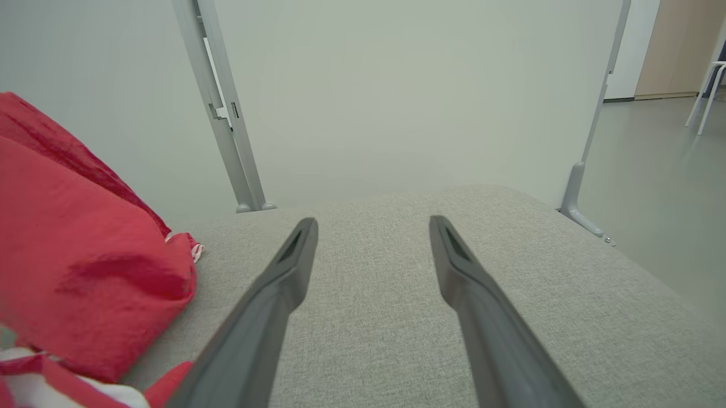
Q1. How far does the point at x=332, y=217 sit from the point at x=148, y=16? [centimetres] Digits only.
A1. 58.8

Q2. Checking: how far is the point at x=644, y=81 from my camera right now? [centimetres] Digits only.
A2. 278.9

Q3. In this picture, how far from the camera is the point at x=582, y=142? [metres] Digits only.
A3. 0.836

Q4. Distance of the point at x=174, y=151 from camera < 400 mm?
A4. No.

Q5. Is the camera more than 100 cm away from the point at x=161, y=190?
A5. No.

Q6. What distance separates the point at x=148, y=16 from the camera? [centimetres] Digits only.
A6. 55.2

